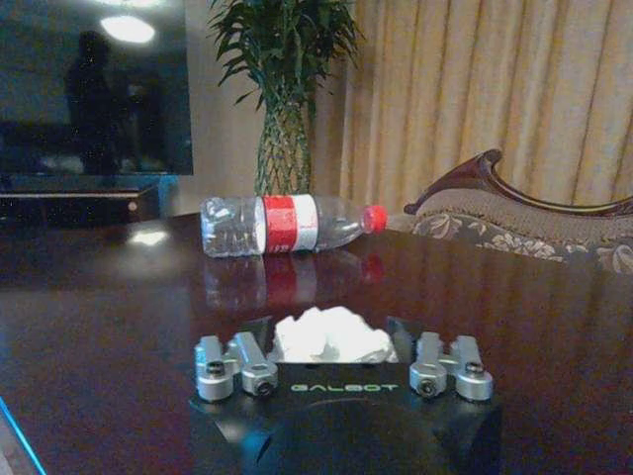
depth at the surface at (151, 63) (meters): 2.07
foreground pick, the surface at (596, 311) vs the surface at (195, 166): surface at (596, 311)
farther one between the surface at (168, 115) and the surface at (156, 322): surface at (168, 115)
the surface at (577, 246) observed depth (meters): 1.23
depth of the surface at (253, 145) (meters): 2.87
